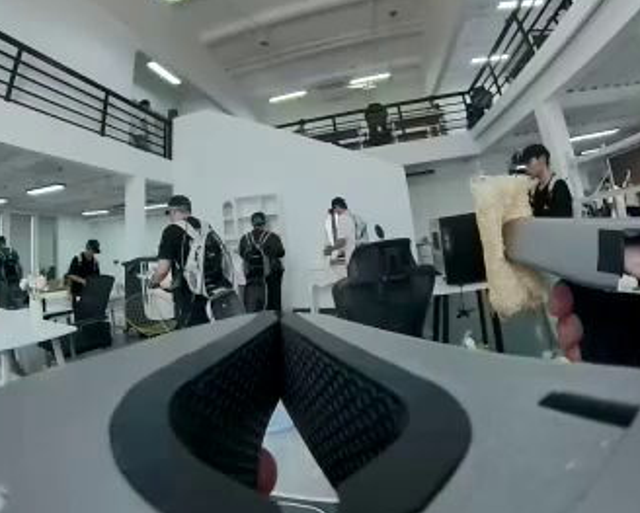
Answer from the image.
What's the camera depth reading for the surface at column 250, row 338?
Around 0.10 m.
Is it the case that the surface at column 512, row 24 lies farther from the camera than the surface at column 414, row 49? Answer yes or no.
No
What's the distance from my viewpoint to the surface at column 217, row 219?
Close to 4.36 m.
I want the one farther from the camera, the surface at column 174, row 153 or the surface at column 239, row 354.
My answer is the surface at column 174, row 153.
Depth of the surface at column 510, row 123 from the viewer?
Estimated at 3.67 m.
